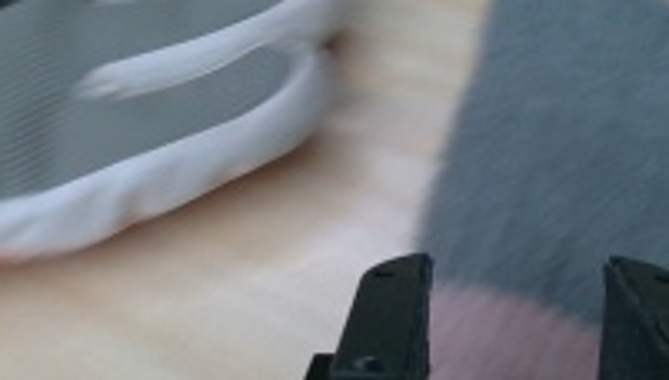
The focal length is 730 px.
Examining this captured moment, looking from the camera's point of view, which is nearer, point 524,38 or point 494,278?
point 494,278

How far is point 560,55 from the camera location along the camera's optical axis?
0.625ft

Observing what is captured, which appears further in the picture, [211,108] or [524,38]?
[524,38]

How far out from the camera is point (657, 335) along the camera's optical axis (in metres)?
0.08

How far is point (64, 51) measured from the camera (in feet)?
0.60

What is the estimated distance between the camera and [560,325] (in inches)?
6.01

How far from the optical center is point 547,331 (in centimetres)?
15.3

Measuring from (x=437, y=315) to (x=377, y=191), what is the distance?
0.119 ft

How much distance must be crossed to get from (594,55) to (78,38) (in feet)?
0.42

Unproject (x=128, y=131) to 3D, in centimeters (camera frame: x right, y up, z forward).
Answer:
(-4.5, 1.2, 17.1)

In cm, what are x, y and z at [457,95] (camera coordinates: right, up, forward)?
(3.3, 2.5, 19.1)

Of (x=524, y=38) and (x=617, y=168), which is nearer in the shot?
(x=617, y=168)

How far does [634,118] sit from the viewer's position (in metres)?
0.17

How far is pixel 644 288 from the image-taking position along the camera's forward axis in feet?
0.28

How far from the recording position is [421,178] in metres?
0.18

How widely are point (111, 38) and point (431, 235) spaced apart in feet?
0.29

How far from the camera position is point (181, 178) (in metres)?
0.17

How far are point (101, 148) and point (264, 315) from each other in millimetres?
51

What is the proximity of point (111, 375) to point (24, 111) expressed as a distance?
62mm

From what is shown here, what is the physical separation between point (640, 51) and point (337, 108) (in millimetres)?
82

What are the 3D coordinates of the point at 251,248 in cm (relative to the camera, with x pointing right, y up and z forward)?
(-2.0, -1.5, 18.1)
